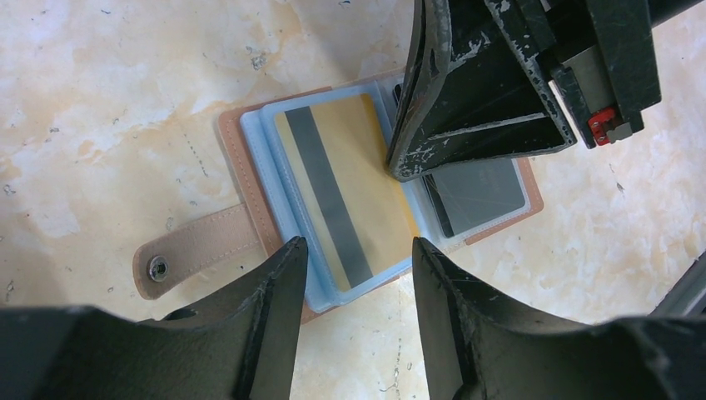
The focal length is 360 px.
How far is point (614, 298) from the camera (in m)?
0.237
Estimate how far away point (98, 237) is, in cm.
14.8
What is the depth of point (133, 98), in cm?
15.6
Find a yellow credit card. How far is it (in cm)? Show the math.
Position in the image: (366, 229)
Edge pixels: (320, 103), (381, 272)
Size in pixels = √((381 - 320)² + (272 - 103)²) = 180 px
True size ≈ 8.4 cm
Distance = focal length · true size / size in pixels = 360 · 8.4 / 180 = 16.8 cm
